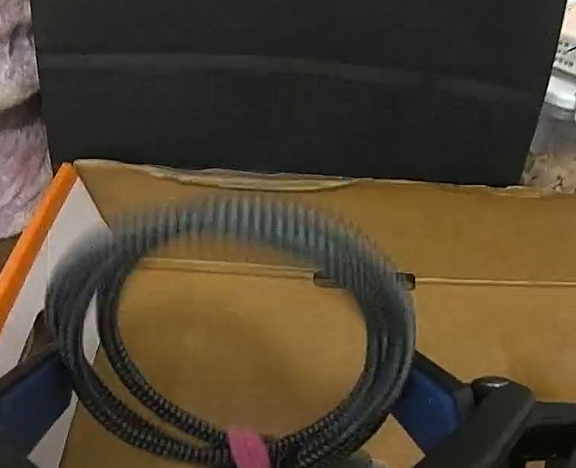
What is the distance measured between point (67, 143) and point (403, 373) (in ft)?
0.73

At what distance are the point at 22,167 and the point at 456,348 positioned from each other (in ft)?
0.87

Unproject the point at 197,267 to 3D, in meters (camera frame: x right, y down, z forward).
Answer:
(-0.050, 0.019, 0.317)

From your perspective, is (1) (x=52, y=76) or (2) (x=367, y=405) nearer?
(2) (x=367, y=405)

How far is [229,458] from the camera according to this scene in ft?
0.42

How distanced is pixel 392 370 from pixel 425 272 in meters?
0.20

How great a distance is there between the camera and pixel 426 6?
0.766 feet

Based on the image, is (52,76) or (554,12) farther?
(52,76)

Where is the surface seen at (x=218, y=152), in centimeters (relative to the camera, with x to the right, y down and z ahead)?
(-3.4, -4.1, 28.3)

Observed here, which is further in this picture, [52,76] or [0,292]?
[52,76]

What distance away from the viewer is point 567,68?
274 mm

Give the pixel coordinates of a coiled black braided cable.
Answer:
(224,297)

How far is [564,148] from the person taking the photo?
0.963 ft

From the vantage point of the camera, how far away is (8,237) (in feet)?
1.09

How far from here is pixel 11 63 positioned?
0.853 feet

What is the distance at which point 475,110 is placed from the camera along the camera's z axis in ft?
0.86

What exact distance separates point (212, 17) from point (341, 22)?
2.28 inches

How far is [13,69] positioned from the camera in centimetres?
26.2
